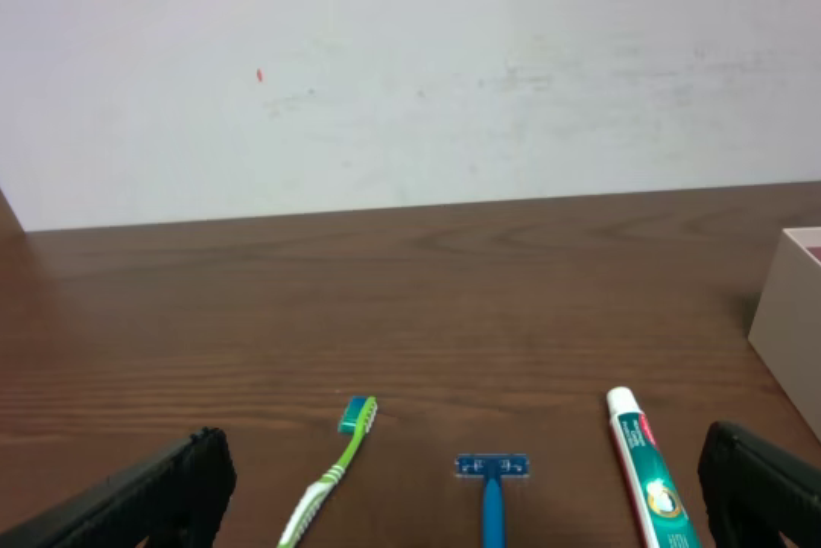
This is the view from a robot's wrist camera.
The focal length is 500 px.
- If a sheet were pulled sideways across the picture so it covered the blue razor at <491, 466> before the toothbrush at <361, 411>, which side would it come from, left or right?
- right
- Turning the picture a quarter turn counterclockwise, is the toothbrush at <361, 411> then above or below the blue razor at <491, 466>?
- below
